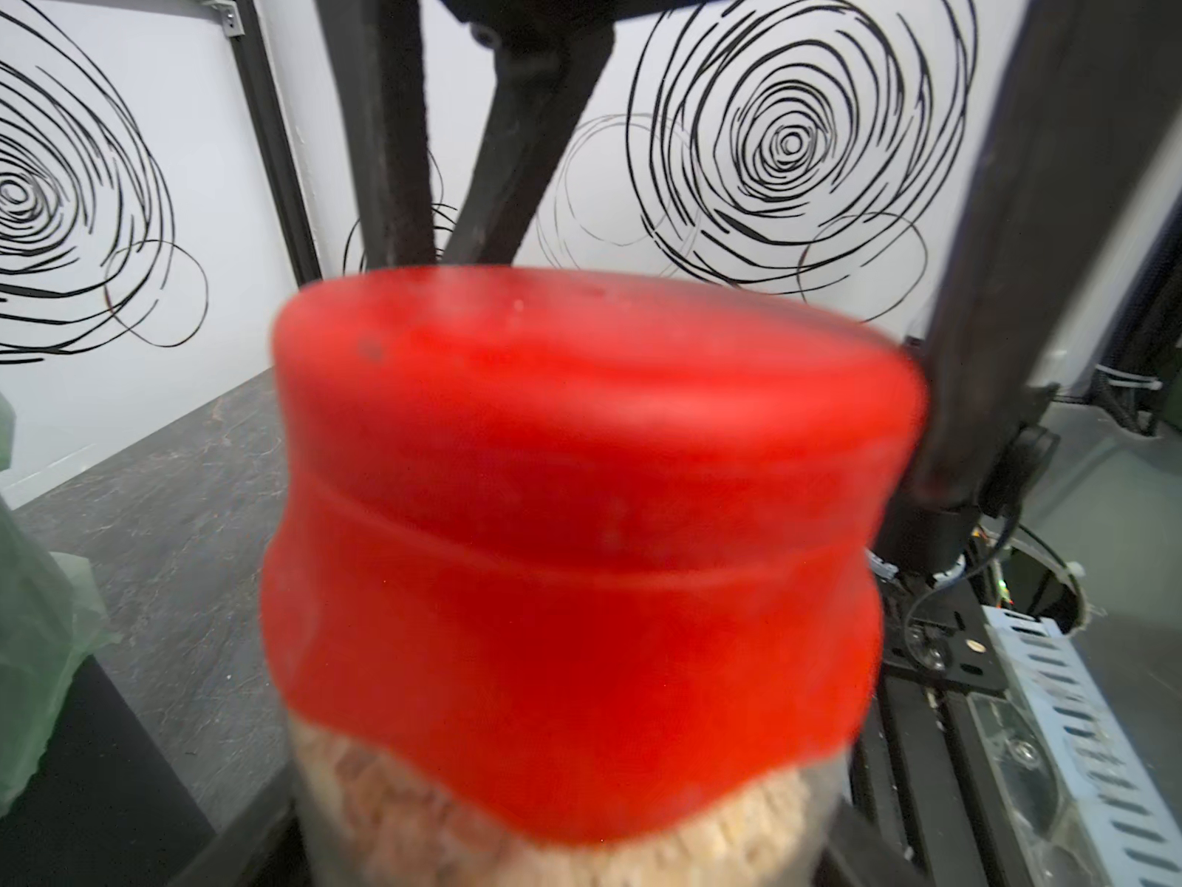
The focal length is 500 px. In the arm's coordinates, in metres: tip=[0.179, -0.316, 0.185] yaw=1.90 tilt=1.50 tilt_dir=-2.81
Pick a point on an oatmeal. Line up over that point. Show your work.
Oatmeal: pixel (388, 808)
Spot straight below the gripper: below the image
Gap right in the image ~ -0.013 m
Gap up in the image ~ -0.032 m, ignoring height (the point only appears above the landing spot because of the viewpoint)
Image right, in the arm's axes = (cos(yaw), sin(yaw)) = (cos(1.90), sin(1.90)) = (-0.323, 0.946)
Image up, in the arm's axes = (-sin(yaw), cos(yaw)) = (-0.946, -0.323)
Move = gap right * image right + gap up * image up = -0.013 * (-0.323, 0.946) + (-0.032) * (-0.946, -0.323) = (0.034, -0.002) m
Goal = tip + move = (0.179, -0.316) + (0.034, -0.002) = (0.213, -0.318) m
Length of the move = sqrt(0.034**2 + (-0.002)**2) = 0.034 m
Already lined up (within 0.02 m)? 0.034 >= 0.02, so no
